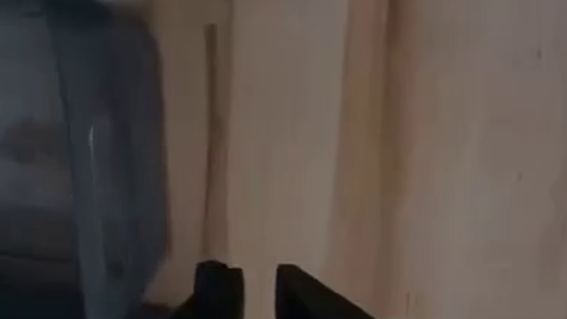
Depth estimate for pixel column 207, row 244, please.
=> 20.9 cm.
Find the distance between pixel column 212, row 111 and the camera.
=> 19.6 cm.
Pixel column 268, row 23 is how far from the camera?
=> 18.5 cm.
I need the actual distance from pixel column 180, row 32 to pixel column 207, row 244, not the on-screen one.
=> 8.7 cm.
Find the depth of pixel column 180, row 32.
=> 19.1 cm.
